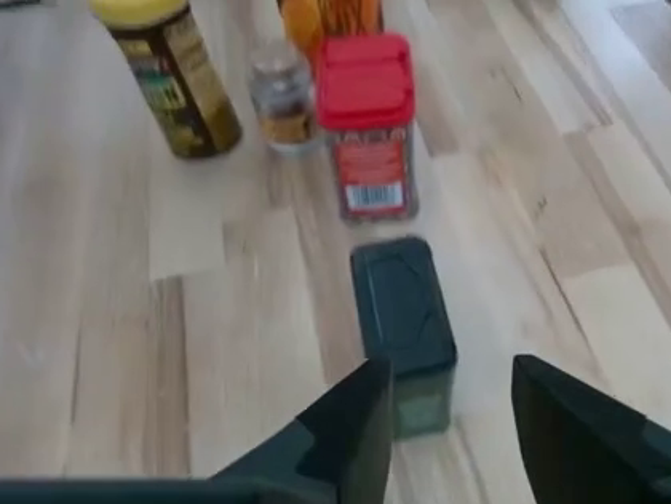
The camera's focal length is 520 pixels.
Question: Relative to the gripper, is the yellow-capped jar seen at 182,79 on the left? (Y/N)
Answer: Y

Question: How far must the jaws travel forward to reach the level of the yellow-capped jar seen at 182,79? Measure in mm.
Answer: 214 mm

